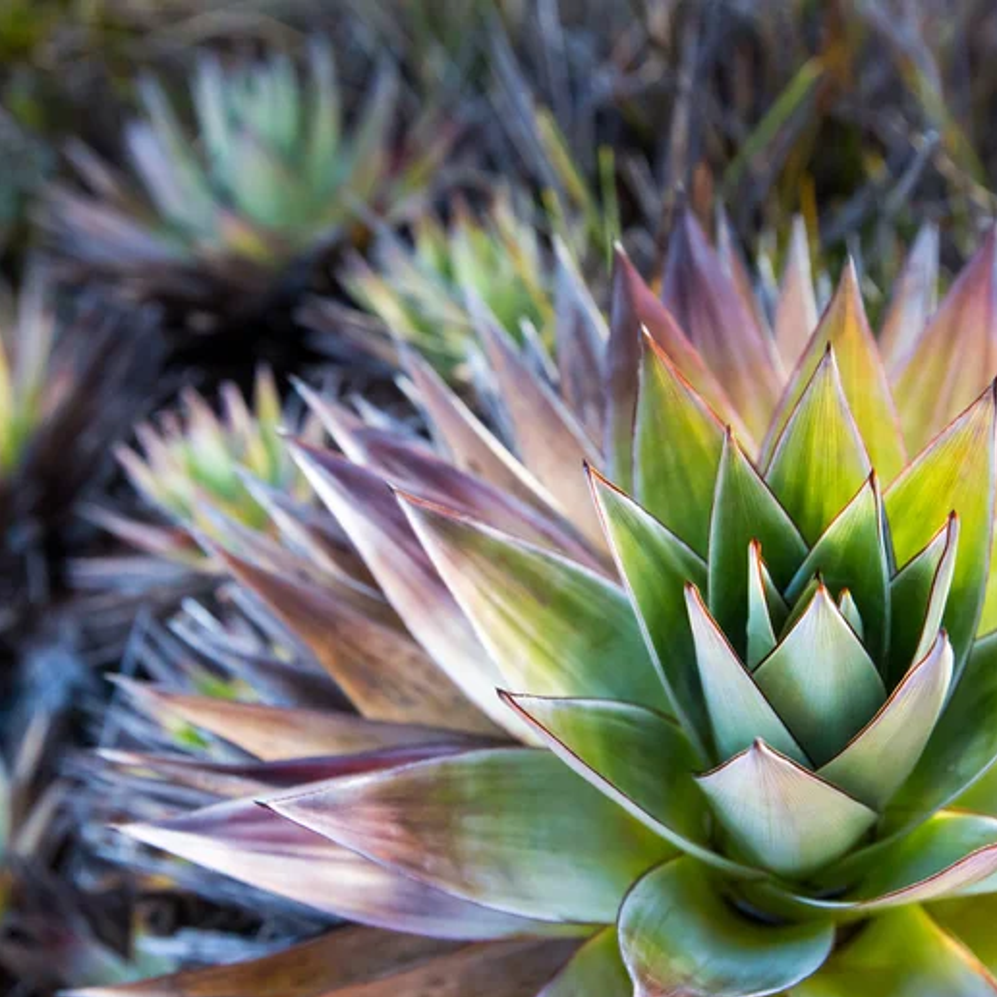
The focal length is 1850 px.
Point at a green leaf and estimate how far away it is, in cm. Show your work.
Location: (491, 833)
Opposite edges: (267, 802), (665, 856)
Apparent span = √((665 - 267)² + (856 - 802)²) = 402 px
True span ≈ 9.2 cm
Depth = focal length × true span / apparent span = 1850 × 9.2 / 402 = 42.3 cm
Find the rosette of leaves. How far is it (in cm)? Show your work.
Location: (242, 186)
Opposite edges: (60, 252), (435, 116)
Apparent span = √((435 - 60)² + (252 - 116)²) = 399 px
True span ≈ 19.7 cm
Depth = focal length × true span / apparent span = 1850 × 19.7 / 399 = 91.3 cm
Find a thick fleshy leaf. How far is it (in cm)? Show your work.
Location: (323, 872)
Opposite edges: (130, 826), (570, 930)
Apparent span = √((570 - 130)² + (930 - 826)²) = 452 px
True span ≈ 10.5 cm
Depth = focal length × true span / apparent span = 1850 × 10.5 / 452 = 43.0 cm
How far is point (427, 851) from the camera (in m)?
0.409
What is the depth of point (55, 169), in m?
1.113
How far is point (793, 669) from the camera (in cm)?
41.0
